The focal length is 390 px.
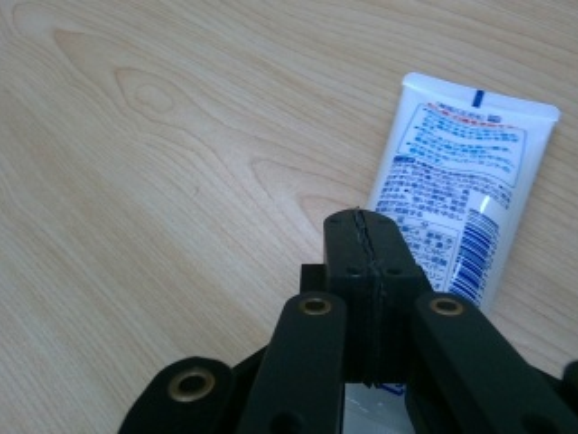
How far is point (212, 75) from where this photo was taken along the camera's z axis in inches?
7.62

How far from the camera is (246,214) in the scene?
158mm

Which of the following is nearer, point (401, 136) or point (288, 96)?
point (401, 136)

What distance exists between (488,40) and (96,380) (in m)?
0.21

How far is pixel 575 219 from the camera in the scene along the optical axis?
131 mm

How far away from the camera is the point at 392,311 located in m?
0.08

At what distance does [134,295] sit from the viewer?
0.503 feet

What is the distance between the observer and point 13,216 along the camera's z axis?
181 millimetres

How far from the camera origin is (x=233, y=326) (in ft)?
0.46

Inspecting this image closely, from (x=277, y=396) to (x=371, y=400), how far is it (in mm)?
51

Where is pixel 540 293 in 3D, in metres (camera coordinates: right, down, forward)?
(0.084, 0.026, 0.124)

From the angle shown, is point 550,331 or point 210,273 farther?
point 210,273

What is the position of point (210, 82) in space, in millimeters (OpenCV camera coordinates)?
(-37, -65, 192)

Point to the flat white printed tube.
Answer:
(459, 192)

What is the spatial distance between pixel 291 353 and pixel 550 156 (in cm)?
13.6

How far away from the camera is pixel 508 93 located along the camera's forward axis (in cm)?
15.7

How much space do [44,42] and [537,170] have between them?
25.7 cm

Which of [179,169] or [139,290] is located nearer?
[139,290]
